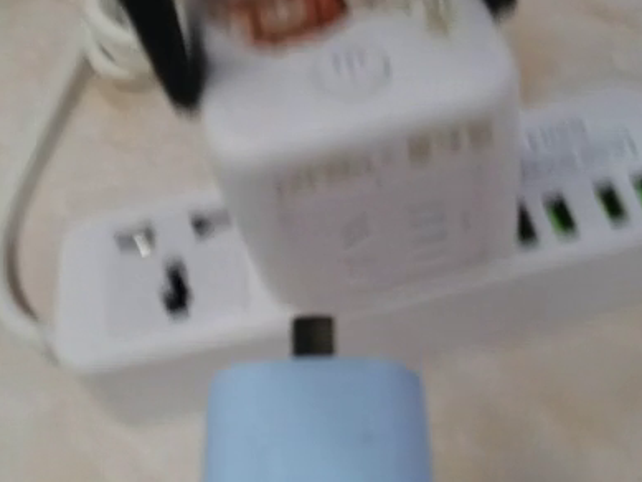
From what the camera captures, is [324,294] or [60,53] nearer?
[324,294]

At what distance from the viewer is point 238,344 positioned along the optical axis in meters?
0.188

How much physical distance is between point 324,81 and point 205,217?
0.078 m

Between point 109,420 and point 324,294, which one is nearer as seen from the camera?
point 324,294

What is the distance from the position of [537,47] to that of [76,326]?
0.558 ft

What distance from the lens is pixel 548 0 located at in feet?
0.921

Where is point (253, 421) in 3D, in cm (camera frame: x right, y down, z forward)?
(-0.7, 2.0, 9.1)

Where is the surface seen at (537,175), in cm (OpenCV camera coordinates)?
(5.1, -1.5, 19.6)

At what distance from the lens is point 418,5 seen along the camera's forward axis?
5.72 inches

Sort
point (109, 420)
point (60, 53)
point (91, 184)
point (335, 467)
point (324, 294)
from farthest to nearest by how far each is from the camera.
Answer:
point (60, 53) → point (91, 184) → point (109, 420) → point (324, 294) → point (335, 467)

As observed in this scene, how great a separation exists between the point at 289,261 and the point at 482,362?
6.8 centimetres

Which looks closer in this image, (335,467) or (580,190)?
(335,467)

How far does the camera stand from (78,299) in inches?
7.86

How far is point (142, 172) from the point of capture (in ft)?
0.870

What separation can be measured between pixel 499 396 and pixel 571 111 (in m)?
0.073

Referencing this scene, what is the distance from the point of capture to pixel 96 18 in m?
0.280

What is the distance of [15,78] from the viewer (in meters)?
0.310

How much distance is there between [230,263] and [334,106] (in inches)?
2.81

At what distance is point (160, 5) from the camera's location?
0.129 m

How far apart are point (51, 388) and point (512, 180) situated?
13.6 centimetres

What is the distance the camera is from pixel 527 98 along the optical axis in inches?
10.00

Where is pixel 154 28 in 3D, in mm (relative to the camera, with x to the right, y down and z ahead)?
(-27, -34, 132)

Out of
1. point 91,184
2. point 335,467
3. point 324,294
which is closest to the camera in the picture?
point 335,467
